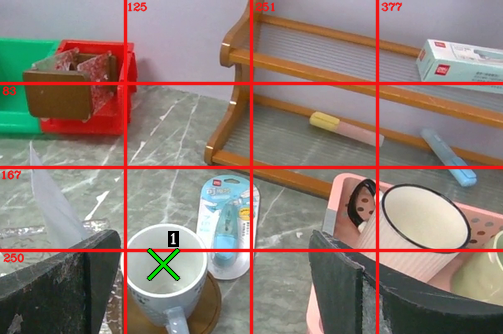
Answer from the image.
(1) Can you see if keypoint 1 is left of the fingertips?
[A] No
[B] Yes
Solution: B
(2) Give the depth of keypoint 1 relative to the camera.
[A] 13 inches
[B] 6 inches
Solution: A
